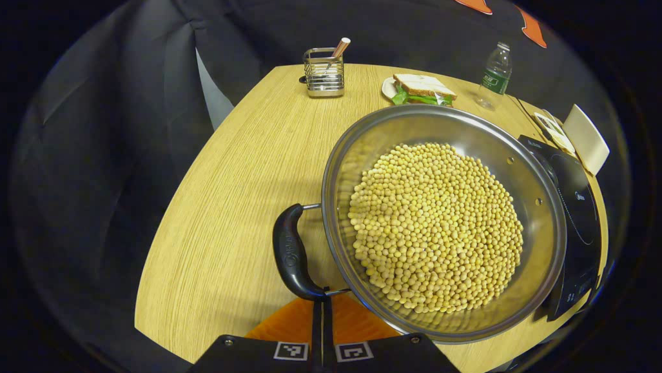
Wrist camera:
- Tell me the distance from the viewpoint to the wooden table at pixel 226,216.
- 21.4 centimeters
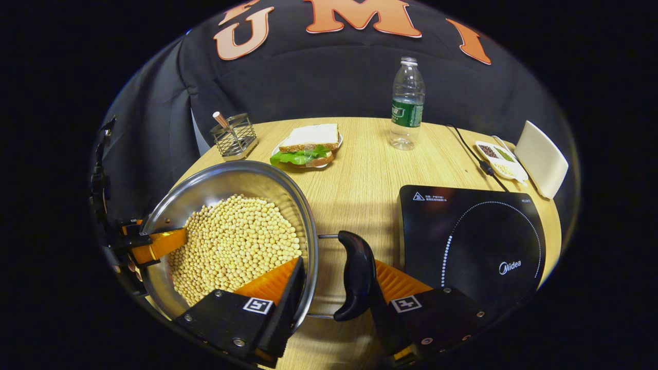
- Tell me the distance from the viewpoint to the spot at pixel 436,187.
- 16.5 centimeters
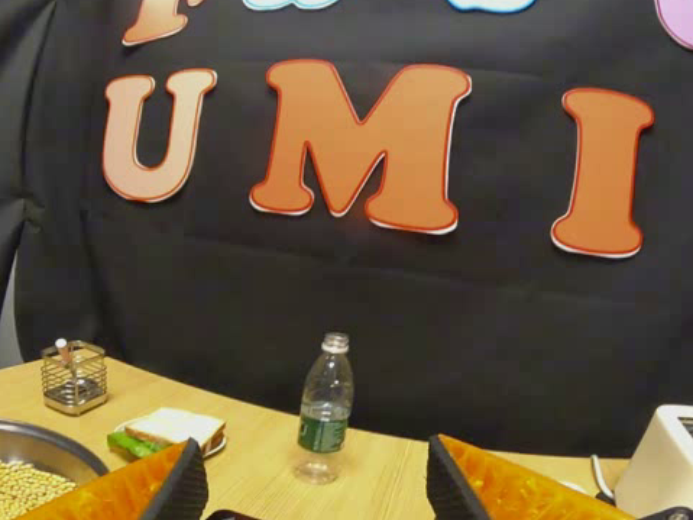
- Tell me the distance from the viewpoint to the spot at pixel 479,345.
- 70.8 centimeters
